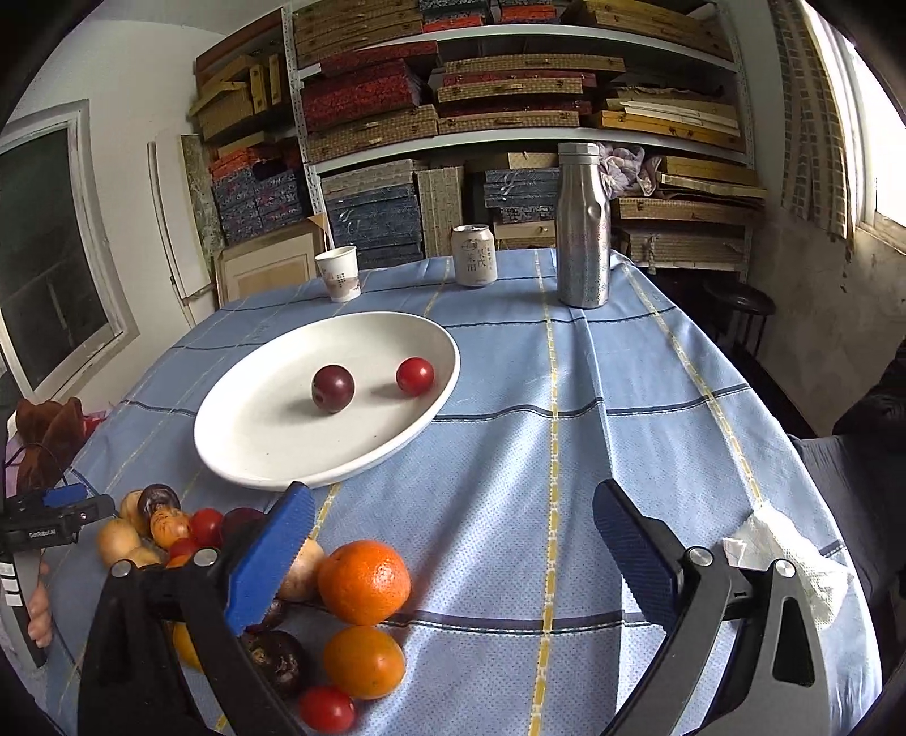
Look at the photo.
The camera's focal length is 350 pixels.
**Question:** To end up at the small red fruit seen at (415, 375), should the white plate seen at (255, 436) be nudged left or right?
**Answer:** right

**Question:** would the plum travel farther from the camera or closer to it on its way to the paper cup?
**Answer:** farther

**Question:** When the small red fruit seen at (415, 375) is the comparison point, does the paper cup sit closer to the camera or farther from it?
**Answer:** farther

**Question:** Thinking about the paper cup, would the white plate seen at (255, 436) need to go farther away from the camera or closer to the camera to end up in the same spot?
**Answer:** farther

**Question:** Check this for me: is the small red fruit seen at (415, 375) wider than 0.6 in? True or false?
**Answer:** true

**Question:** For reaching the white plate seen at (255, 436), does the paper cup go up or down in the picture?
**Answer:** down

